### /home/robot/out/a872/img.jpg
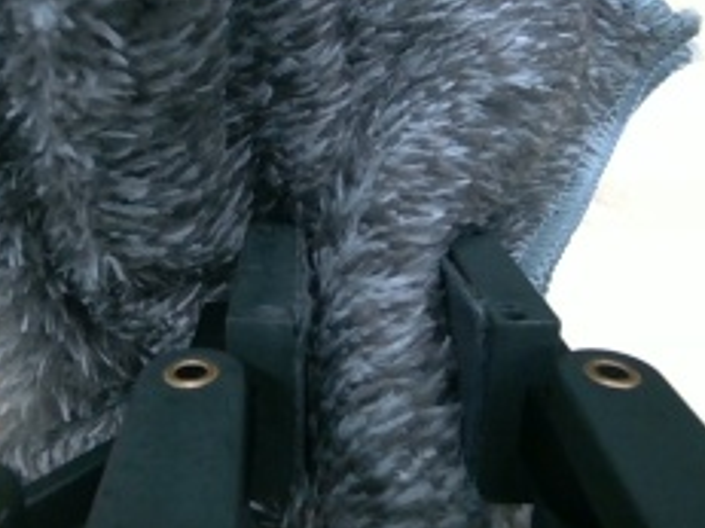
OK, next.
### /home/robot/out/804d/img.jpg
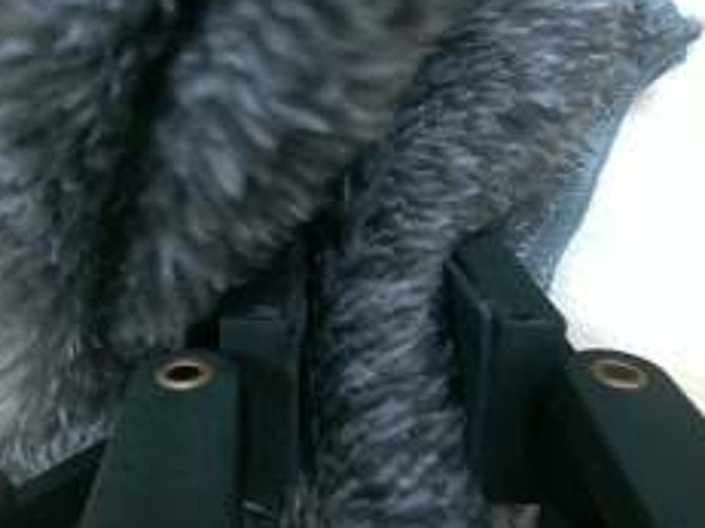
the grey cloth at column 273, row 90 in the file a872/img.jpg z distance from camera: 0.09 meters
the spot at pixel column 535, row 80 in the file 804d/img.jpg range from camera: 0.09 meters
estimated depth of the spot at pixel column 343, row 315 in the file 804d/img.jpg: 0.09 meters
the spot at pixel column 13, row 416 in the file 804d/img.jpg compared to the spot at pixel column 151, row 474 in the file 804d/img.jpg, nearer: the spot at pixel column 151, row 474 in the file 804d/img.jpg
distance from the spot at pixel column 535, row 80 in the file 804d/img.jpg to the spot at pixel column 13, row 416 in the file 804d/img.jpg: 0.09 meters
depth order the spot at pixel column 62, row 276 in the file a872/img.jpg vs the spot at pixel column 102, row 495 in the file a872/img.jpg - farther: the spot at pixel column 62, row 276 in the file a872/img.jpg
